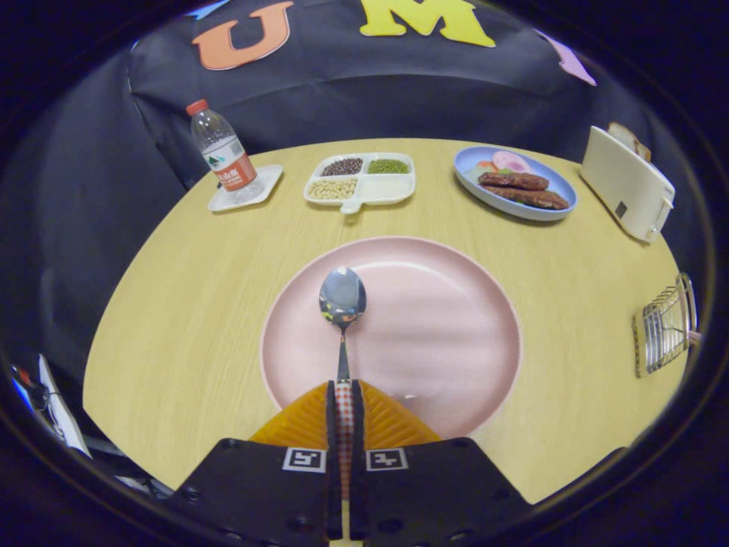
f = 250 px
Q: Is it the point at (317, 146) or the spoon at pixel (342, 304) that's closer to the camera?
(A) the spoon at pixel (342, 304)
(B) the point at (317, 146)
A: A
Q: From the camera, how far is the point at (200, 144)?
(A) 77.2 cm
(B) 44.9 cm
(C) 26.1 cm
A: C
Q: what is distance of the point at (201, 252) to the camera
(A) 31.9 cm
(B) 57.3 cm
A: A
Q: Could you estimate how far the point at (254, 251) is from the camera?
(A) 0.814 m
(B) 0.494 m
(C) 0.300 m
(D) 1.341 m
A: C
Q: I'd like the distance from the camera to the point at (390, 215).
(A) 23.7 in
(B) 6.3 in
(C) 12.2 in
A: C
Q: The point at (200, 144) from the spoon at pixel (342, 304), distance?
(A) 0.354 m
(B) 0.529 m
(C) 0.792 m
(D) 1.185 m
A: A
